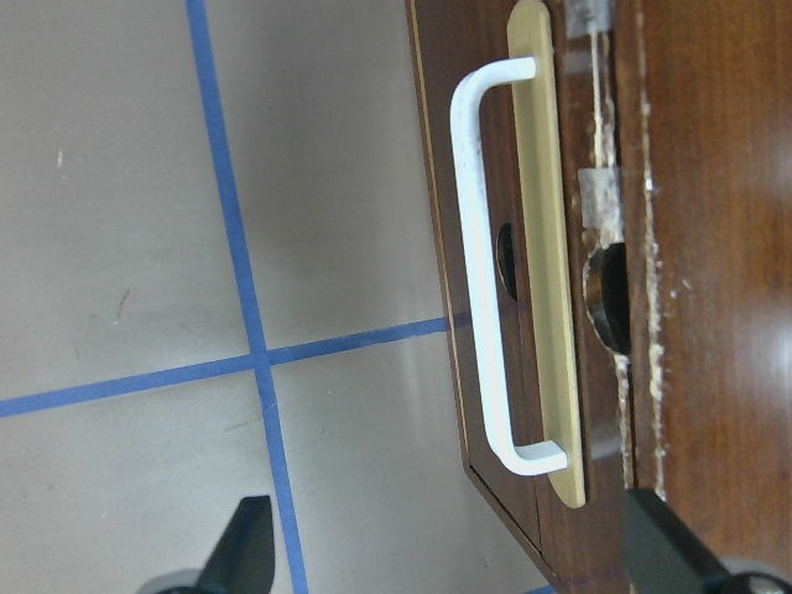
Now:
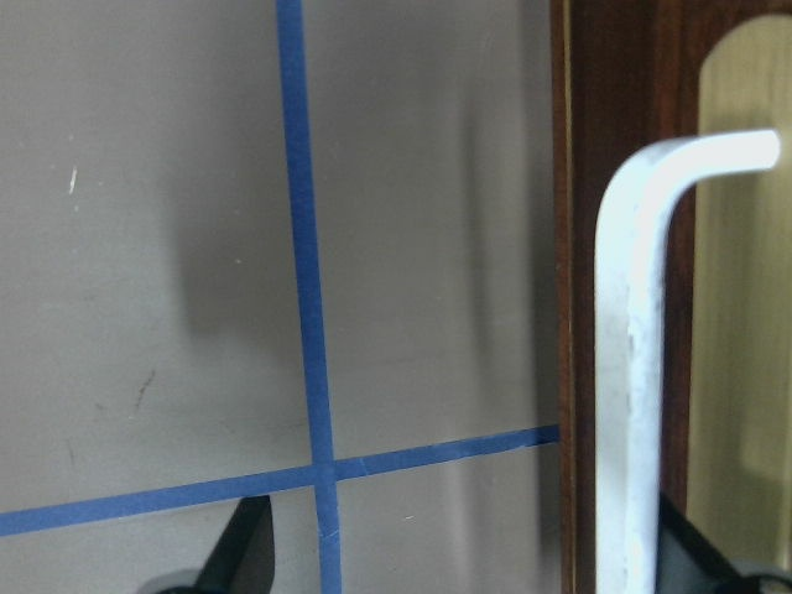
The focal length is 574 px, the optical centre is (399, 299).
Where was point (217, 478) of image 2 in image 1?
[181, 365]
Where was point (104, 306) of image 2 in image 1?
[89, 244]
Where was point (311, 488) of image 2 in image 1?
[251, 371]
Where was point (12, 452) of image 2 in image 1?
[36, 350]
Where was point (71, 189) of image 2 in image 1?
[59, 164]
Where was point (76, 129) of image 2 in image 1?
[58, 122]
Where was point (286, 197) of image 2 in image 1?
[210, 159]
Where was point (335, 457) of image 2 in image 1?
[268, 348]
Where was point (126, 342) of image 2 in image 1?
[107, 269]
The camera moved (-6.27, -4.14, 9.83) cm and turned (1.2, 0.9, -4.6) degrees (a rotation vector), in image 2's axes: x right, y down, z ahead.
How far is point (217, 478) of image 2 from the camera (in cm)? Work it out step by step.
In image 1: (181, 365)
Lens distortion: small
With the camera's turn undone = (181, 365) rotated by (-1.2, -0.9, 4.6) degrees = (165, 359)
Shift in y = 359 - 478 = -119 px
Pixels from centre = 359 - 299 = 60 px
Depth = (focal length * move down - pixels from centre * move ahead) / shift = (574 * (-4.14) - 60 * 9.83) / (-119) = (-2376.36 - 589.8) / (-119) = -2966.16 / (-119) = 24.9 cm
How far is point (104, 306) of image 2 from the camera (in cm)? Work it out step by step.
In image 1: (89, 244)
Lens distortion: small
With the camera's turn undone = (89, 244) rotated by (-1.2, -0.9, 4.6) degrees = (83, 230)
Shift in y = 230 - 306 = -76 px
Pixels from centre = 230 - 299 = -69 px
Depth = (focal length * move down - pixels from centre * move ahead) / shift = (574 * (-4.14) - (-69) * 9.83) / (-76) = (-2376.36 - (-678.27)) / (-76) = -1698.09 / (-76) = 22.3 cm
